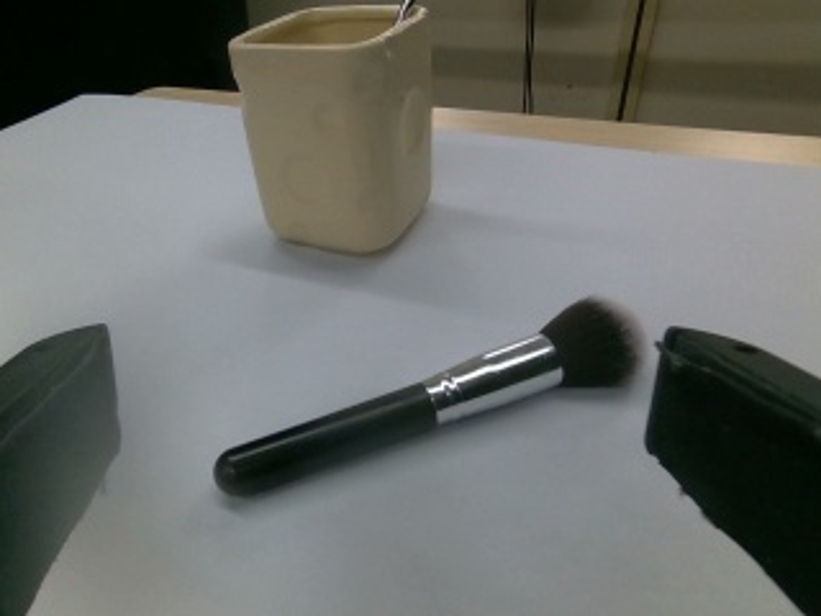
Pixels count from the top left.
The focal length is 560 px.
The span of the silver ferrule seen at (x=509, y=373) from edge to edge is 1.8 cm.
Out of the cup seen at (x=332, y=73) and the small brush seen at (x=581, y=352), closest to the camera is the small brush.
The longest measurement of the silver ferrule seen at (x=509, y=373) is around 4.9 cm.
The actual distance between the cup seen at (x=332, y=73) and the silver ferrule seen at (x=509, y=373) is close to 14.5 cm.
